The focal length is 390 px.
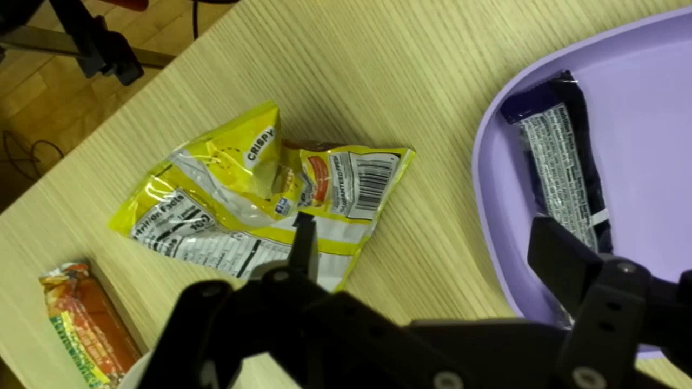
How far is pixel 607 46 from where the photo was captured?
0.210m

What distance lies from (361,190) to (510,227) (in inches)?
4.06

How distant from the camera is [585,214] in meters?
0.224

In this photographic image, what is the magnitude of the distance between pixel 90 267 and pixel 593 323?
36.3 cm

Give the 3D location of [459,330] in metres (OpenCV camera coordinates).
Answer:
(0.026, 0.033, 0.092)

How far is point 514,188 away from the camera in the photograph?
0.250 metres

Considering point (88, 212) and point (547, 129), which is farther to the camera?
point (88, 212)

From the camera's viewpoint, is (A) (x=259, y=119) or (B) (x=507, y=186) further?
(B) (x=507, y=186)

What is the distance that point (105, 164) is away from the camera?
0.997 feet

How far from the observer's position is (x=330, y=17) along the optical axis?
25.1 centimetres

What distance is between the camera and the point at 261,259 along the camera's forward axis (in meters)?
0.223

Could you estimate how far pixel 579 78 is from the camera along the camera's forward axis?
0.230m

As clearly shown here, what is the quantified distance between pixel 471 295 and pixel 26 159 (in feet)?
4.728

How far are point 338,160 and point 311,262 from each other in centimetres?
11.2

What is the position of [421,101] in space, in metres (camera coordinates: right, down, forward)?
(0.046, -0.056, 0.252)

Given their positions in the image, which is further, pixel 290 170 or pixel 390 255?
pixel 390 255

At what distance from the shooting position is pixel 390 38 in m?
0.247
